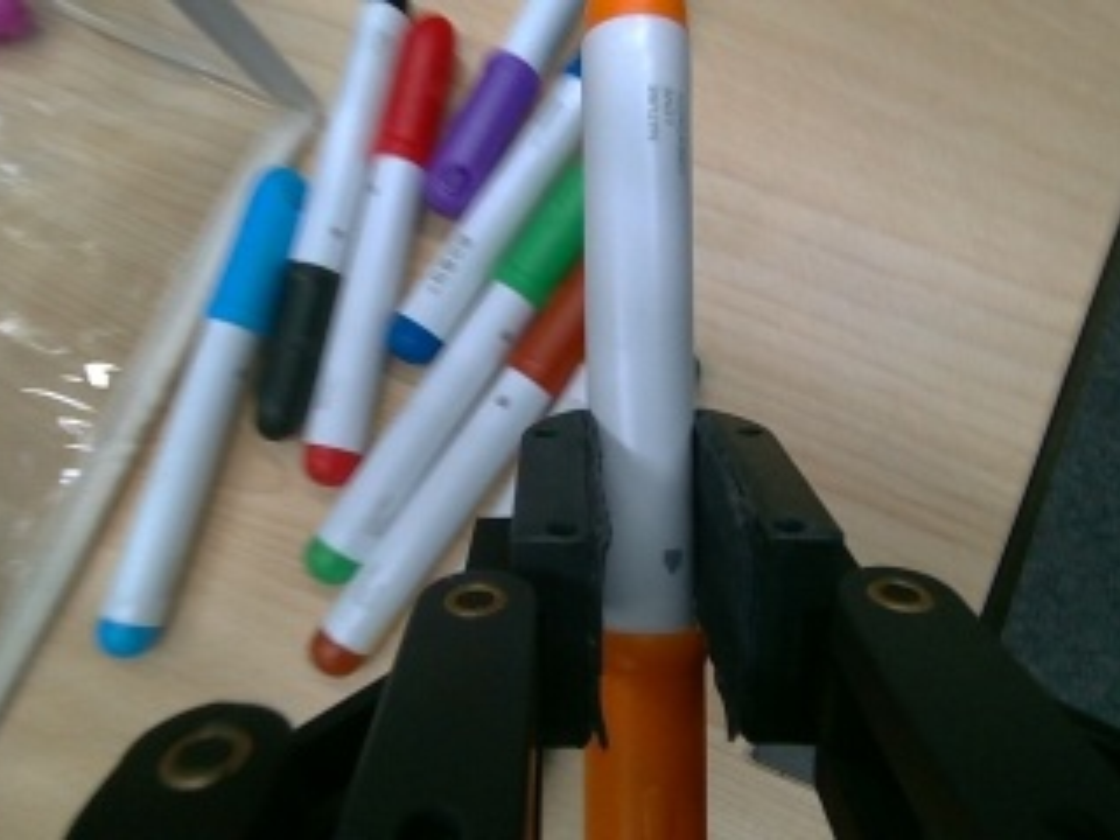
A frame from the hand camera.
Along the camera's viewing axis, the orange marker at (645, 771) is 0.10 meters out.
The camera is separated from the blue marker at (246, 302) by 0.20 meters.
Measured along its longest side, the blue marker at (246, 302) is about 0.13 meters.
